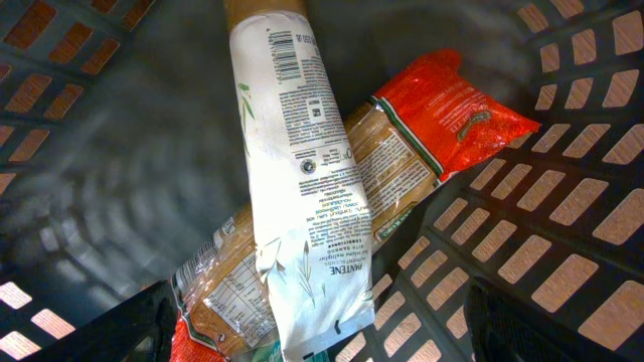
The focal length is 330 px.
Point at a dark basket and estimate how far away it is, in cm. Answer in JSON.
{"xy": [564, 251], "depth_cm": 14.1}
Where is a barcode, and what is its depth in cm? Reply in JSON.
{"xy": [285, 50], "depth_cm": 17.3}
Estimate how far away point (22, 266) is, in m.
0.237
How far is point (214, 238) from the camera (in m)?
0.222
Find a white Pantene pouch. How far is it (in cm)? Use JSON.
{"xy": [302, 191], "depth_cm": 17.9}
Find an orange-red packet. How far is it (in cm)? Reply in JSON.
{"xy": [423, 131], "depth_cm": 19.0}
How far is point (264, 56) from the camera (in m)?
0.173
